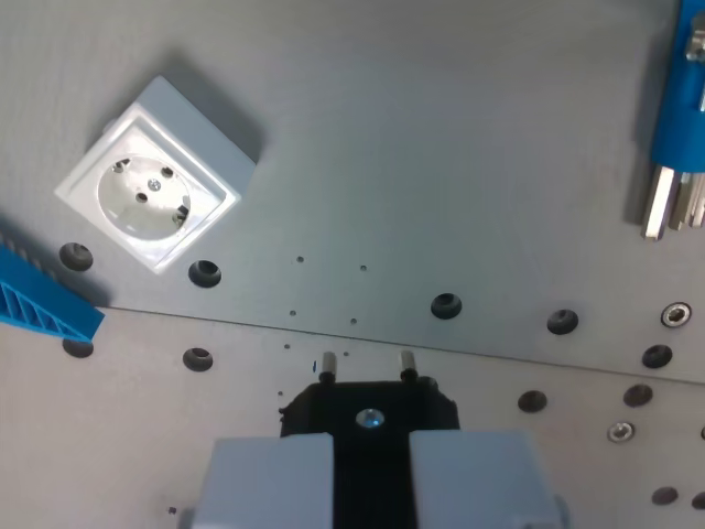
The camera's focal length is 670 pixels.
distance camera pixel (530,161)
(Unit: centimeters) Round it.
Approx. 35 centimeters

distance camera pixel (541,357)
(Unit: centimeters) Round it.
Approx. 41 centimeters

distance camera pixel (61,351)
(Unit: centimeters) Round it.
Approx. 40 centimeters

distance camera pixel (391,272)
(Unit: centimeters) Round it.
Approx. 38 centimeters

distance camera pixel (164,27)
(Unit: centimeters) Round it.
Approx. 32 centimeters

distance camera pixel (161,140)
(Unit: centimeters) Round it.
Approx. 29 centimeters

